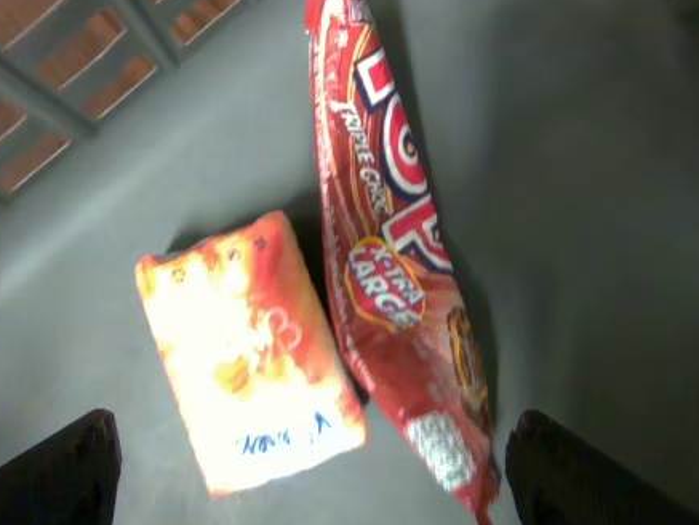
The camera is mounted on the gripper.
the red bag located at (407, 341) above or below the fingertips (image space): above
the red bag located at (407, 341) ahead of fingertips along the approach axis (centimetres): 5.8
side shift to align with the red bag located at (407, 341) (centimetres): 2.9 to the right
